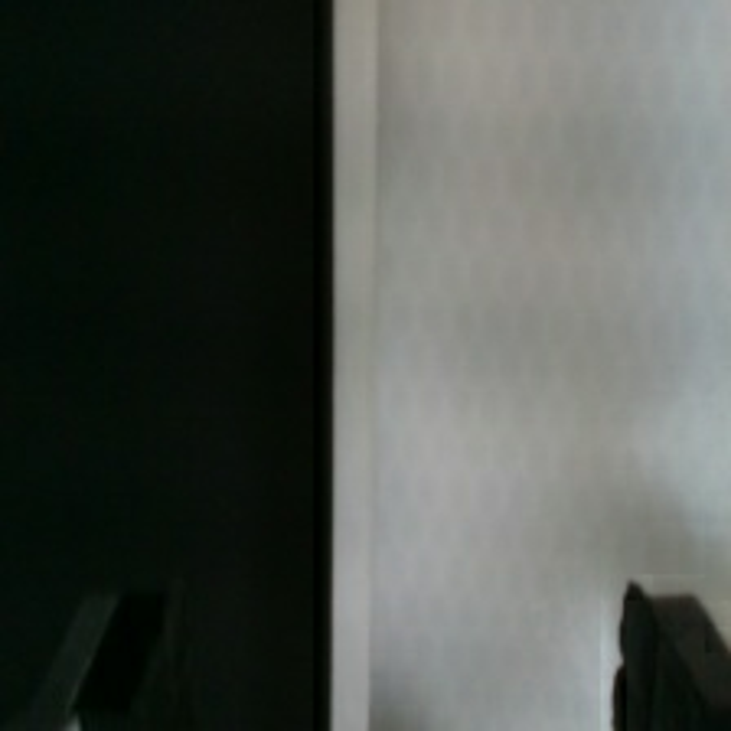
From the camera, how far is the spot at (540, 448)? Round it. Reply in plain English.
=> I'd say 0.13m.
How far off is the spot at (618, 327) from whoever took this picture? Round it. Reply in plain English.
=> The depth is 0.12m.
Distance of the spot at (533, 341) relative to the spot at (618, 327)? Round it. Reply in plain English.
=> I get 0.02m.
